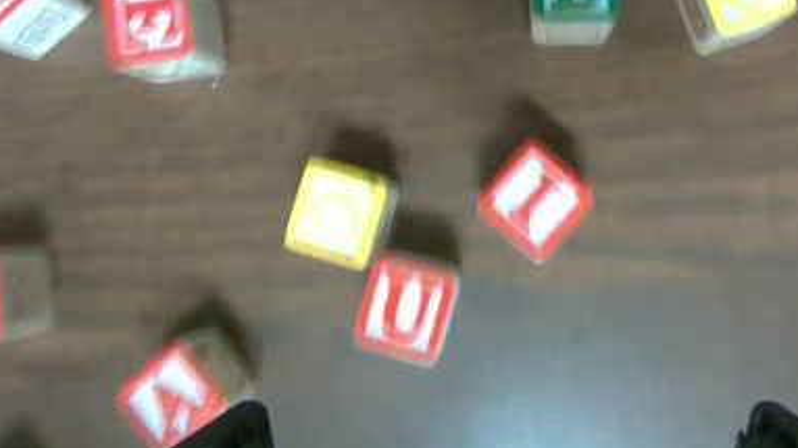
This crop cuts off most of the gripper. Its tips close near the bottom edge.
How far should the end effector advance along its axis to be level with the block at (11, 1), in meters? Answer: 0.175
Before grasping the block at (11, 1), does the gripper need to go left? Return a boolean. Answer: true
